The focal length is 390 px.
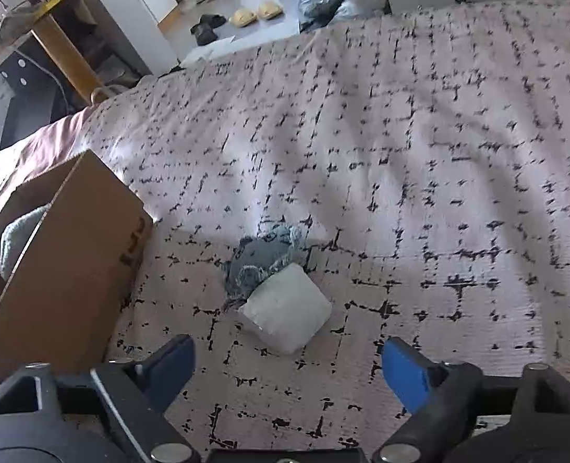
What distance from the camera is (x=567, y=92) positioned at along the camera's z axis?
9.29 inches

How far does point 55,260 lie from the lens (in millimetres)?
231

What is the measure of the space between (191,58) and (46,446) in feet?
6.593

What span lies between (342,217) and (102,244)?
0.178 meters

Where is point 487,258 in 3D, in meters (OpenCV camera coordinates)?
(0.115, 0.014, 0.199)

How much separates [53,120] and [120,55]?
1.829 ft

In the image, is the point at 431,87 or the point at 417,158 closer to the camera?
the point at 417,158

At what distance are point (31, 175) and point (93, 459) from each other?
74.7 cm

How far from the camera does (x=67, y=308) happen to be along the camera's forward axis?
9.18 inches

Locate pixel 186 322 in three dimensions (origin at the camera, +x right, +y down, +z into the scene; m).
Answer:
(-0.066, 0.060, 0.250)

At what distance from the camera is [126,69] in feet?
5.101

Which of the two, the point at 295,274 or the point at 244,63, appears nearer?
the point at 295,274

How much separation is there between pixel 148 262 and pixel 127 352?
0.079 metres

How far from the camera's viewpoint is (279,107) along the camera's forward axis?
0.383 metres

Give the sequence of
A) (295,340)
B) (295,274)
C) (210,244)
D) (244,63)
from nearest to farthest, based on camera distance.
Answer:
(295,340) < (295,274) < (210,244) < (244,63)

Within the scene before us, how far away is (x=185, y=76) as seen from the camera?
1.718 ft

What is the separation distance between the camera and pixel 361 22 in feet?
1.379

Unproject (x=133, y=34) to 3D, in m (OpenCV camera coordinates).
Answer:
(-0.690, -0.904, 1.518)

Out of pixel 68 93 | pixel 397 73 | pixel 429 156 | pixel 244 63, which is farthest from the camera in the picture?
pixel 68 93

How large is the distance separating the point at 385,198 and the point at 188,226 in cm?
16.4

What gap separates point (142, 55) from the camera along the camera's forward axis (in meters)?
1.588

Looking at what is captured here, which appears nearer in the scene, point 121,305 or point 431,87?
point 121,305

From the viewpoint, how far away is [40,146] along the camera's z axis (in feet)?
2.214
